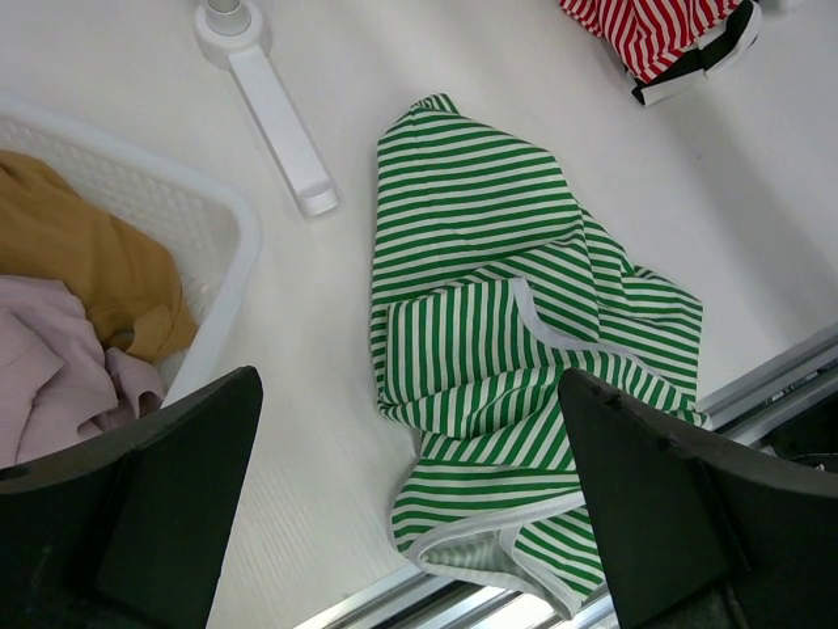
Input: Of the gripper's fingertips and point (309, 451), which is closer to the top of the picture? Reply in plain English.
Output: The gripper's fingertips are closer to the top edge than point (309, 451).
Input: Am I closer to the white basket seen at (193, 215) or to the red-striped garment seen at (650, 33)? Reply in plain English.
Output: The closer one is the white basket.
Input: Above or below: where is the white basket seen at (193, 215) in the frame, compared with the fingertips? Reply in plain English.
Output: In the frame, the white basket seen at (193, 215) is above the fingertips.
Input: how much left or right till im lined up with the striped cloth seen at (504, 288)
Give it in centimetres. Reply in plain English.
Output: 6.1 cm to the right to line up with the striped cloth seen at (504, 288).
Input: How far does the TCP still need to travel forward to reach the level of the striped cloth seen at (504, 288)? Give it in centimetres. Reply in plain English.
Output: Approximately 17.2 cm.
